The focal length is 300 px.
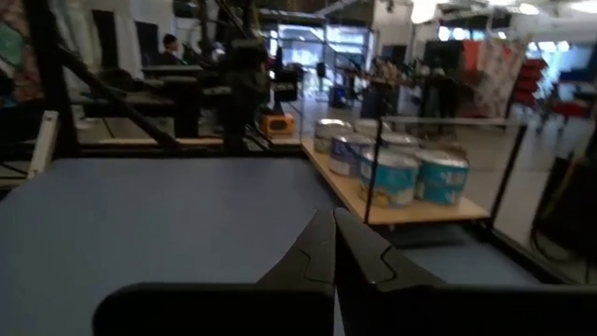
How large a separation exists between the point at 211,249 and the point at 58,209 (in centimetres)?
26.4

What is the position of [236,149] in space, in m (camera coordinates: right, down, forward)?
(-0.158, -0.050, 0.743)

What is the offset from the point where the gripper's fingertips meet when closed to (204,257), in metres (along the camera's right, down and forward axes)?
(-0.129, 0.088, 0.264)

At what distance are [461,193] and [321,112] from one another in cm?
444.5

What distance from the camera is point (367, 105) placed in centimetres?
474.2

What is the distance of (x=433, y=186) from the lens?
0.442 metres

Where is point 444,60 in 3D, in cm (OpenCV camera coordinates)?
(201.9, -155.0, 424.0)

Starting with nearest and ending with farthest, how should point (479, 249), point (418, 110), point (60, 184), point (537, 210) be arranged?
point (479, 249) → point (60, 184) → point (537, 210) → point (418, 110)

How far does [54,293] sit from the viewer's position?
302mm

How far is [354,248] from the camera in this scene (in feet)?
0.243

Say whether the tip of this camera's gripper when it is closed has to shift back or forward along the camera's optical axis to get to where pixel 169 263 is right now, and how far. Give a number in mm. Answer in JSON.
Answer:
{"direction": "forward", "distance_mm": 248}

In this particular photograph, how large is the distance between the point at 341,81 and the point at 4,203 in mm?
4615

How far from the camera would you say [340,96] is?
4755mm

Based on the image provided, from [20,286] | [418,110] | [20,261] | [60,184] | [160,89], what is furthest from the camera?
[418,110]

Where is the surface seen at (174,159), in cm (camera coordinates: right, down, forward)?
(-29.1, -2.6, 69.7)

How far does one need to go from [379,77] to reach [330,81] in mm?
756

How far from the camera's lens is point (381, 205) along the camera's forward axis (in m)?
0.429

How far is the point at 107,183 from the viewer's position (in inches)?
21.64

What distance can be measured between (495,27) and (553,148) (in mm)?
1860

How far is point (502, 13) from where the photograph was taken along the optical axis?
4.051m

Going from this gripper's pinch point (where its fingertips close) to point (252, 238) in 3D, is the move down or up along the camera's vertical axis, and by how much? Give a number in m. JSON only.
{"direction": "down", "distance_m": 0.075}

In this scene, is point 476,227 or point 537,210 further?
point 537,210

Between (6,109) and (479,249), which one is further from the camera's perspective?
(6,109)

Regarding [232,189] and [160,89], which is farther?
[160,89]

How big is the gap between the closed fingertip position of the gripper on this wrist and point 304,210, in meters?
0.397

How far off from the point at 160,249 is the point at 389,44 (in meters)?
5.003

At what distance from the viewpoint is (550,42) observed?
3.777 metres
